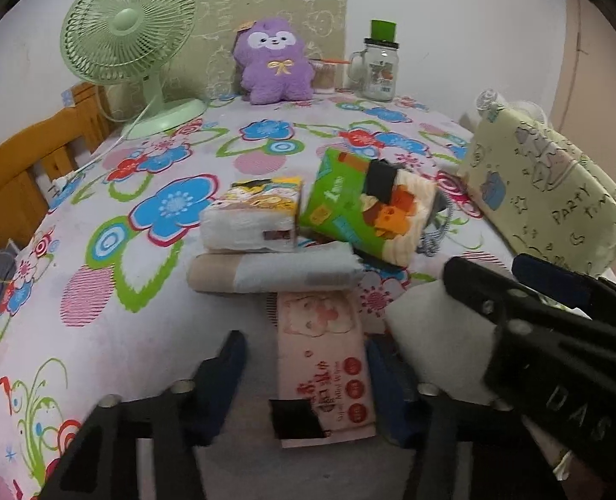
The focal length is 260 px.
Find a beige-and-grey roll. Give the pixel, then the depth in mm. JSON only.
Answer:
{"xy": [275, 270], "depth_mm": 126}

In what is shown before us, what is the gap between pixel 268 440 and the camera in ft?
0.29

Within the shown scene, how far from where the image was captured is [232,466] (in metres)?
0.08

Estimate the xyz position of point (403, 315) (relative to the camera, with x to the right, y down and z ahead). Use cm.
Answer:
(4.5, 3.0, 11.5)

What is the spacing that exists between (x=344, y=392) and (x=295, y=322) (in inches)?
1.57

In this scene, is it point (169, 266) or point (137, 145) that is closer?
point (169, 266)

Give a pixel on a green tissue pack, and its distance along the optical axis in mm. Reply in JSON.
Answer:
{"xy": [365, 206], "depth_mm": 147}

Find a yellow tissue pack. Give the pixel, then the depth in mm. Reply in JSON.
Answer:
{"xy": [253, 219], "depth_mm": 127}

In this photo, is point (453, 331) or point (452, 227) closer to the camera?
point (453, 331)

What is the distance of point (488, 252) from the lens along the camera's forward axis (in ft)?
0.57

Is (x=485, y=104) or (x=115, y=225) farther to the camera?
(x=485, y=104)

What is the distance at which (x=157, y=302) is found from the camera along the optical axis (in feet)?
0.45

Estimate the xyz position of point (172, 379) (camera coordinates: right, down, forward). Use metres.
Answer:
(-0.067, 0.063, 0.105)

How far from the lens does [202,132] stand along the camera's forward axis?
33.1 cm

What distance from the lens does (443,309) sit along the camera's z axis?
10.7 cm

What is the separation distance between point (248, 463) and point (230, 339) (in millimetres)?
57

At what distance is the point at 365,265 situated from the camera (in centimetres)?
16.1

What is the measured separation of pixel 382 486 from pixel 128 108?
0.71 metres

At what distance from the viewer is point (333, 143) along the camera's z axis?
0.29 m

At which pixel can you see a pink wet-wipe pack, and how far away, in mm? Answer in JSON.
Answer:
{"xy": [326, 368], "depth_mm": 107}

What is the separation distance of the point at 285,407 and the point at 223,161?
0.24 m
